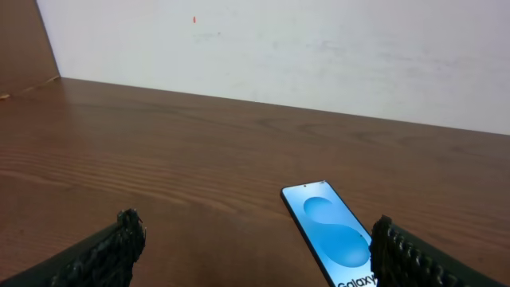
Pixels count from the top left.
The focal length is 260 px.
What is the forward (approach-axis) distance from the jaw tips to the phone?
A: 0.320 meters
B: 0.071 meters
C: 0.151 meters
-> C
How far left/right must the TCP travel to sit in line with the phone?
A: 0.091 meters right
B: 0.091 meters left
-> A
